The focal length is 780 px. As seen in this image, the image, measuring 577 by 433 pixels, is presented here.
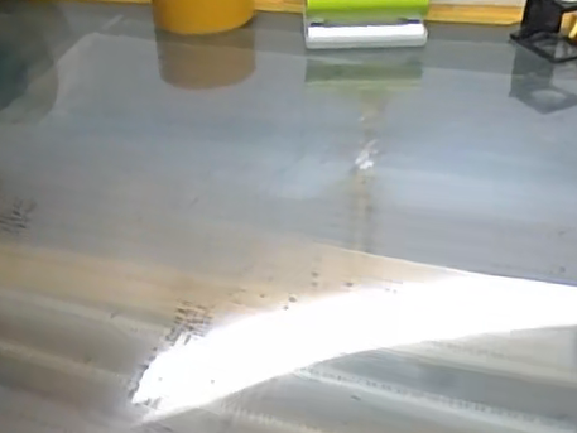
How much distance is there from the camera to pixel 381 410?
0.497 meters

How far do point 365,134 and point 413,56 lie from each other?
0.152 metres

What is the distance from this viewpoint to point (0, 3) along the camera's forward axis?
31.70 inches

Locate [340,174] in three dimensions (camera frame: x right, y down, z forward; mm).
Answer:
(51, -43, 800)

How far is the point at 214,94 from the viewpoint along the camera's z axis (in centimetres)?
75.0

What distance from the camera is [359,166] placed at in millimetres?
822

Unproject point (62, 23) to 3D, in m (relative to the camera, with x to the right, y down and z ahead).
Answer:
(-0.239, -0.205, 0.798)

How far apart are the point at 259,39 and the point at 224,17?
0.058 metres

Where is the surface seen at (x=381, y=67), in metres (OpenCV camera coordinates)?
(0.079, -0.128, 0.675)

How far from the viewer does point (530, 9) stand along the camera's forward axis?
2.100 ft

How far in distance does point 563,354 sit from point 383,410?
14.1cm

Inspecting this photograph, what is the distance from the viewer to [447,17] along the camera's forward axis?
0.661 m

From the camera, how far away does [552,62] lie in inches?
26.23

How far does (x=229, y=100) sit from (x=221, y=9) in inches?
3.73

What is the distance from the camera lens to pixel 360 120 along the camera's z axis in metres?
0.789

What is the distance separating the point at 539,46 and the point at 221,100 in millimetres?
287

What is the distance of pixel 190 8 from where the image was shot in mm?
692
